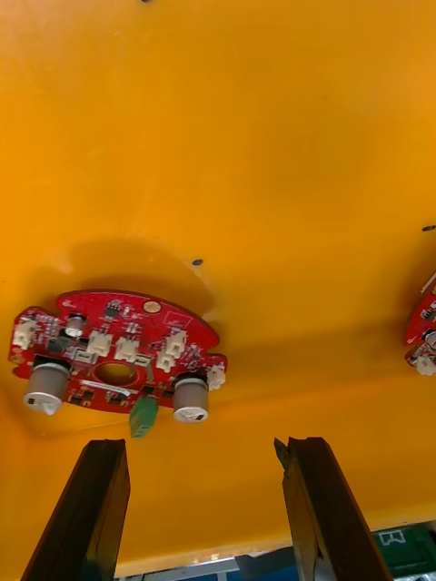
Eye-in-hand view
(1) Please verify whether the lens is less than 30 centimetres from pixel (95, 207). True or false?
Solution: True.
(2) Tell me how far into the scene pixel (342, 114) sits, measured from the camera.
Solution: 11.6 centimetres.
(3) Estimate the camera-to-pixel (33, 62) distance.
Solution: 10.0 centimetres.
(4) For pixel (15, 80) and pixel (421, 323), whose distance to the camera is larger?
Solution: Pixel (421, 323).
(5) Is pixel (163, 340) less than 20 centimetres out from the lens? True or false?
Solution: True.
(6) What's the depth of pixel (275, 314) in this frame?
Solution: 16.2 centimetres.
